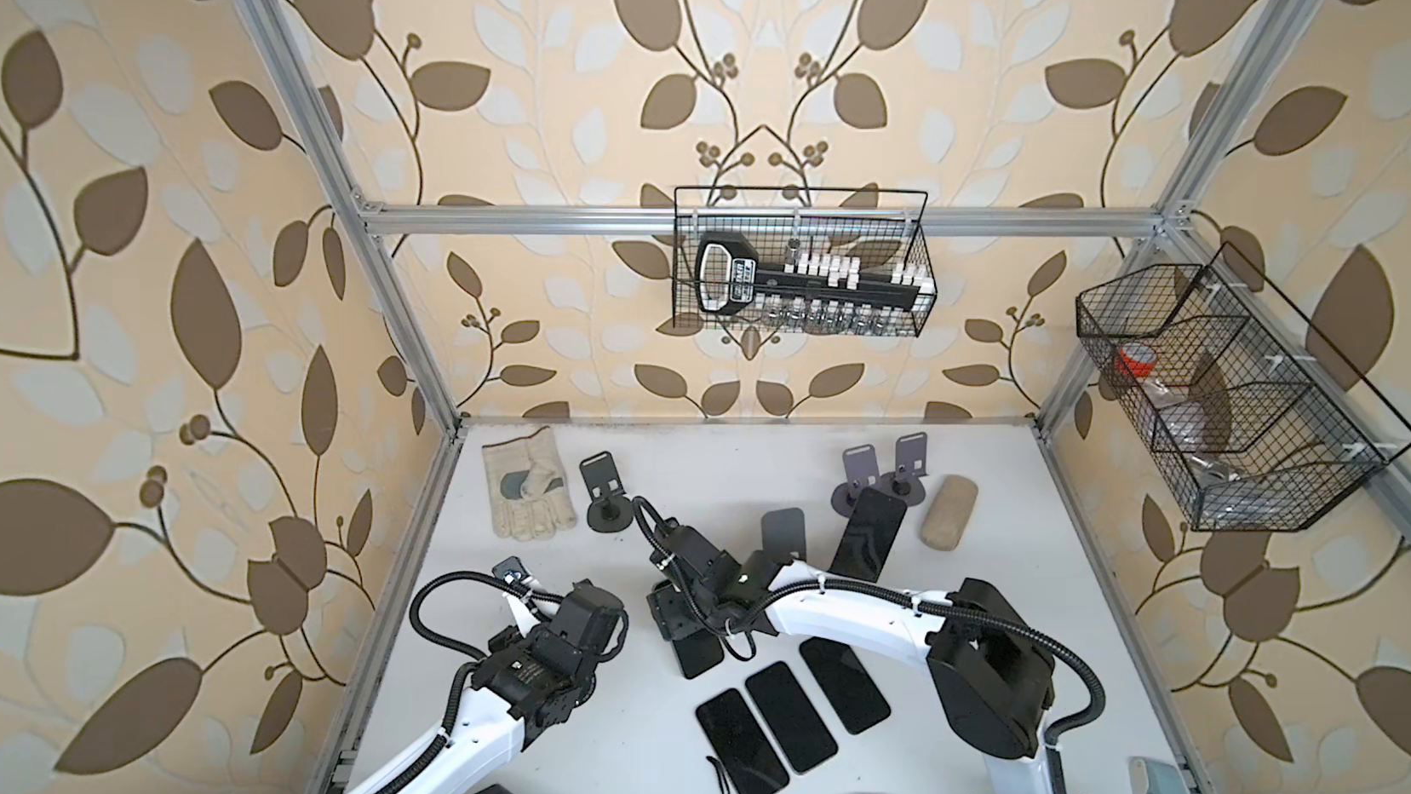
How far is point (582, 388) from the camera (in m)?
1.21
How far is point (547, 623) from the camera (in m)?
0.73
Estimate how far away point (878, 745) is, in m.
0.85
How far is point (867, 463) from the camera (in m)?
1.05
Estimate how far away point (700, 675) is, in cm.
89.1
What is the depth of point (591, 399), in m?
1.23
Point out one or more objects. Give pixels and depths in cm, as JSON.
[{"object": "phone with green case", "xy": [776, 691], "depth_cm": 88.9}, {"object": "phone with purple case", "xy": [737, 738], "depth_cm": 87.0}, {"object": "beige work glove", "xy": [525, 477], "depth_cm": 112.5}]
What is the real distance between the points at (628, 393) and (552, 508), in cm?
27.9
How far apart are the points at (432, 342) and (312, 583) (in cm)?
47.4
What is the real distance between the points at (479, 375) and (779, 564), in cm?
80.0
